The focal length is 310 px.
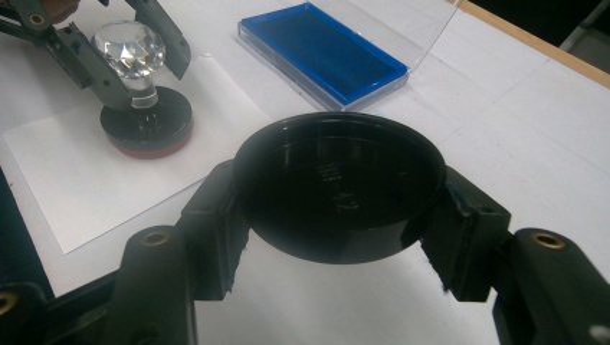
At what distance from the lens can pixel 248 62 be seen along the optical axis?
0.269m

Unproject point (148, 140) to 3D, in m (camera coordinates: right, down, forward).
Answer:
(-0.089, -0.018, 0.179)

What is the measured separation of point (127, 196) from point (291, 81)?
152 mm

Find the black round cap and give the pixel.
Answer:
(338, 181)

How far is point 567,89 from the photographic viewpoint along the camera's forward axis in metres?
0.324

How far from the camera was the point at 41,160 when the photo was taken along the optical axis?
7.14 inches

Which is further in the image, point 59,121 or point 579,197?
point 579,197

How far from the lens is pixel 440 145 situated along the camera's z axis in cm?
24.0

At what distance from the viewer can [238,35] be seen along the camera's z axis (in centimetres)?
29.2

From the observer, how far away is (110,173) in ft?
0.599

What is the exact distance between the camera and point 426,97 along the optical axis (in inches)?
10.93

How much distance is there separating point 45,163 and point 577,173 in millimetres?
373

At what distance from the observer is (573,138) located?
27.2 cm

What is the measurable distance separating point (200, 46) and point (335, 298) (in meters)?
0.234

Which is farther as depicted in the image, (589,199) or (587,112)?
(587,112)

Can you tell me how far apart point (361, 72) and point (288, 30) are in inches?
3.16

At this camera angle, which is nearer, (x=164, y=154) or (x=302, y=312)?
(x=302, y=312)

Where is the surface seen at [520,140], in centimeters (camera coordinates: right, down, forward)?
(18.0, -2.7, 26.0)
